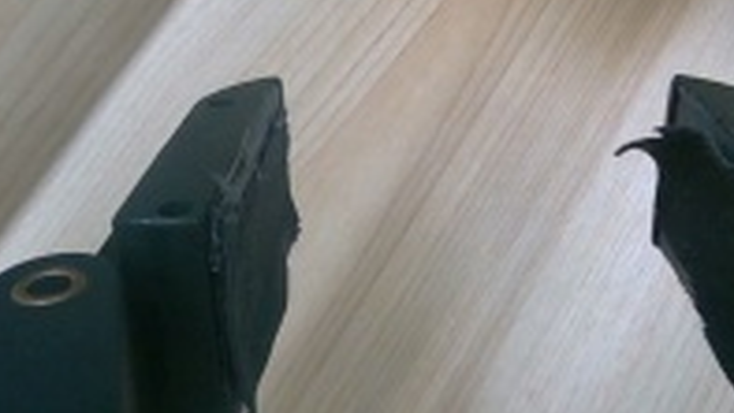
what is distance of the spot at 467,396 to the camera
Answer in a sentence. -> Seen from the camera, the spot at 467,396 lies at a depth of 15.8 centimetres.
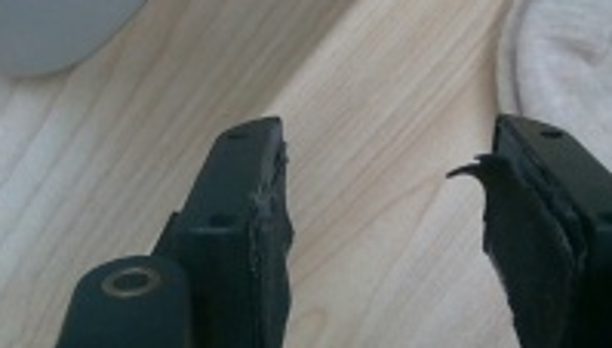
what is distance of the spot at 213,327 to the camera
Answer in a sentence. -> Seen from the camera, the spot at 213,327 lies at a depth of 8.3 centimetres.
